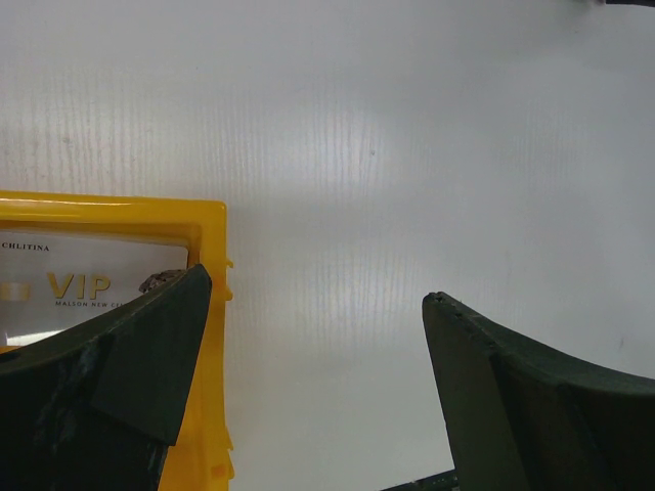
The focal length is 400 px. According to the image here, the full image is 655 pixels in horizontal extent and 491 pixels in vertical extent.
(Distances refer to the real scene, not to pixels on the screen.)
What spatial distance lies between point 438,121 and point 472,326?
220 millimetres

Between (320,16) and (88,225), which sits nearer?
(88,225)

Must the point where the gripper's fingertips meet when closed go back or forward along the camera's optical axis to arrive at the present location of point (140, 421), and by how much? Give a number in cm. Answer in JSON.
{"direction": "back", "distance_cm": 5.0}

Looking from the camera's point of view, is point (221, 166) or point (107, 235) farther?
point (221, 166)

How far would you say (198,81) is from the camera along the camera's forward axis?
228mm

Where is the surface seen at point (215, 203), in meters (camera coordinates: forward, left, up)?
(0.167, 0.048, 0.020)

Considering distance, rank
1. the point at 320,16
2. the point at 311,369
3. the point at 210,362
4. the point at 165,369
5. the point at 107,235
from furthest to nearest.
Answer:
the point at 311,369, the point at 320,16, the point at 107,235, the point at 210,362, the point at 165,369

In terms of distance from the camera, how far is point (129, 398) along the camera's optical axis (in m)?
0.093

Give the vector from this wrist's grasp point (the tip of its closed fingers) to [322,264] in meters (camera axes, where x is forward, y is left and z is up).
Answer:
(0.121, -0.001, 0.009)

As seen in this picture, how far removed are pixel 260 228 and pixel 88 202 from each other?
0.112m

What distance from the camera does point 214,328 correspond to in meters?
0.176

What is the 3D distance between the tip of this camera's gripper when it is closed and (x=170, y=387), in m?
0.056

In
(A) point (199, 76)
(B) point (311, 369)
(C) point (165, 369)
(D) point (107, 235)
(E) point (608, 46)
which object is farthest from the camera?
(E) point (608, 46)

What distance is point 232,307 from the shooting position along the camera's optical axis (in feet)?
0.828

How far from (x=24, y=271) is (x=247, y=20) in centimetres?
18.0

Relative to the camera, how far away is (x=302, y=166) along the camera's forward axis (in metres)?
0.256

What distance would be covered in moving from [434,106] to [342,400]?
0.726 ft

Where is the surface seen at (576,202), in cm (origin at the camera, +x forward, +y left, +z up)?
(34.7, -21.5, 4.2)

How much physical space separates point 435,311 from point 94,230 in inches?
6.59

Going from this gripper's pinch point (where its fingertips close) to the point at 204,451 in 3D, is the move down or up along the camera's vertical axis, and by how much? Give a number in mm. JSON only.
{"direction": "down", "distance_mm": 73}

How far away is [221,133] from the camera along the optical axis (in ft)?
0.776

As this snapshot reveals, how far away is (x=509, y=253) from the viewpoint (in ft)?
1.073

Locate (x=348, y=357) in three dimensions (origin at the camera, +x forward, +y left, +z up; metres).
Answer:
(0.287, -0.013, -0.077)

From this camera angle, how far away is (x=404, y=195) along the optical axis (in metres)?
0.286

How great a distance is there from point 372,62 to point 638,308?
361 mm

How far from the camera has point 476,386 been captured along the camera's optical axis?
96mm

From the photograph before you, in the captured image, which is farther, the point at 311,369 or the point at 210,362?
the point at 311,369
